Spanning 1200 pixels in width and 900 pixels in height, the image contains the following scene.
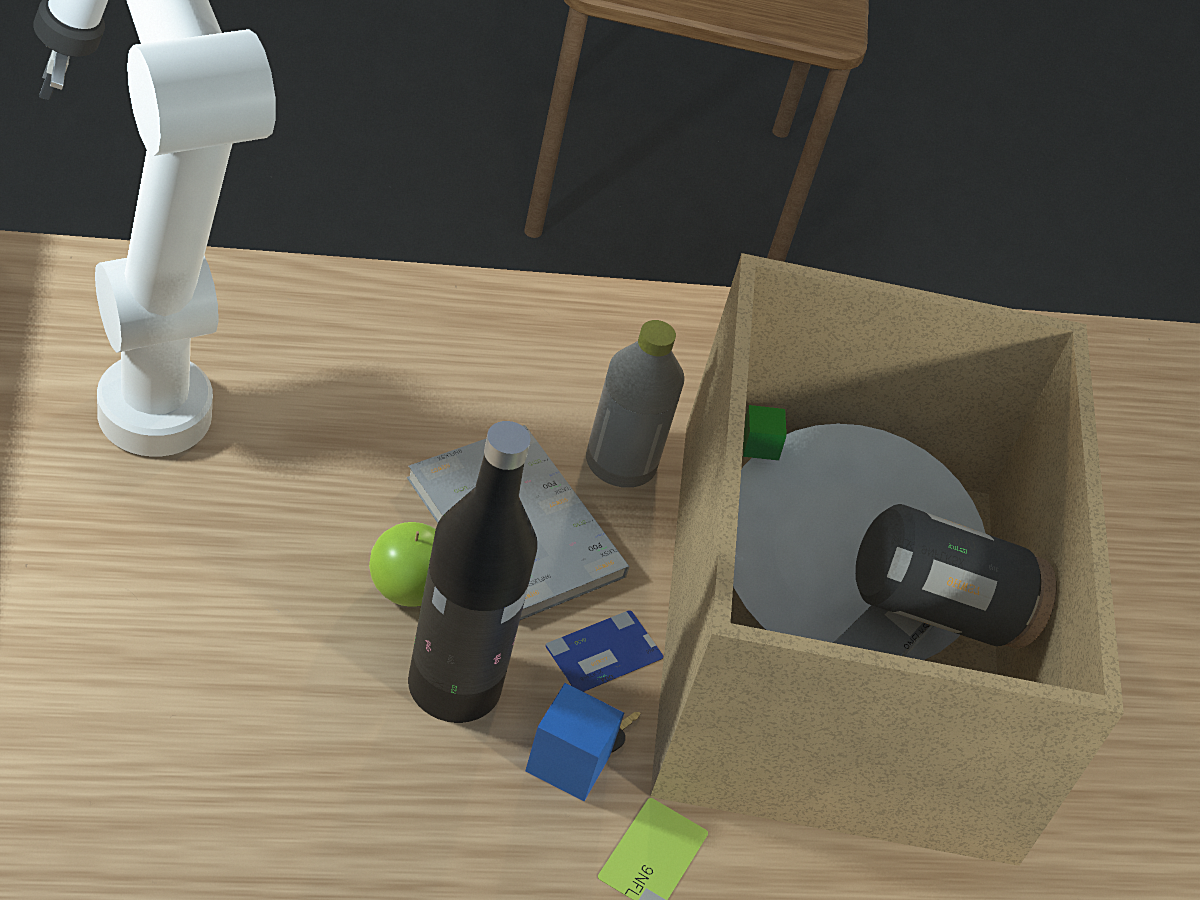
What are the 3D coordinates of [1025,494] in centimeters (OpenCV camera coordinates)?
(36.8, 3.9, 168.7)

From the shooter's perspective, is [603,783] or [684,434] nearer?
[603,783]

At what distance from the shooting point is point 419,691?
1.531 meters

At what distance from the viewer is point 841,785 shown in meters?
1.488

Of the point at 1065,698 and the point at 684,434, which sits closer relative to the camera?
the point at 1065,698

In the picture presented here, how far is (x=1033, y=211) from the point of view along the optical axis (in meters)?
3.320

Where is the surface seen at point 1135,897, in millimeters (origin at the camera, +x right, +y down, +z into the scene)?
(425, 355, 1546)

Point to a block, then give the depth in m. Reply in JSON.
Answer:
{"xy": [574, 741], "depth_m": 1.470}

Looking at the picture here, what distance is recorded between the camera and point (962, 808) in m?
1.494

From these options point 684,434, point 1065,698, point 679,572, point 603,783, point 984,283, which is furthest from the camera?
point 984,283

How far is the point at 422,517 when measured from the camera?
166.9cm

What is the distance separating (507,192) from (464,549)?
178.3 centimetres

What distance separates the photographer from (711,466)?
1.552 meters

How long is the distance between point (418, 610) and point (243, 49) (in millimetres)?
509

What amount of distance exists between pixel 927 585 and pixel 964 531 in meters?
0.060

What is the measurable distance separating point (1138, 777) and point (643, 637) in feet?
1.407

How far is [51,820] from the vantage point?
142.2 cm

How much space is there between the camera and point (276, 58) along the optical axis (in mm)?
3226
